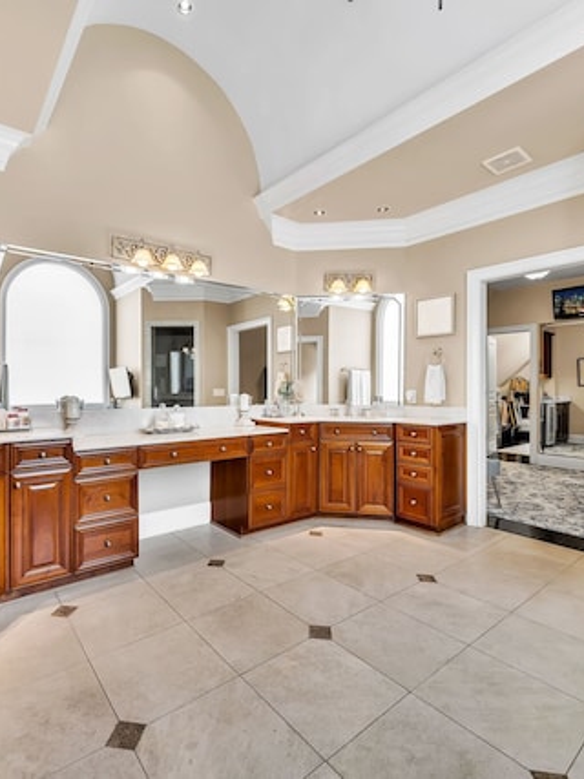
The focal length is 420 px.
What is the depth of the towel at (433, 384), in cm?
382.6
